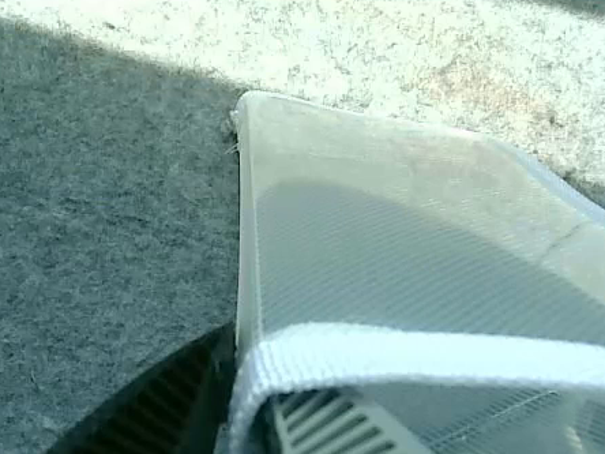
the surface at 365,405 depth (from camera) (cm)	10.4
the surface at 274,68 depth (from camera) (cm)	30.0
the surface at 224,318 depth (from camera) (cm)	29.0
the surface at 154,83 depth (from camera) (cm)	29.4
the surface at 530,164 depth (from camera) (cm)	30.7
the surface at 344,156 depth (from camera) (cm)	27.3
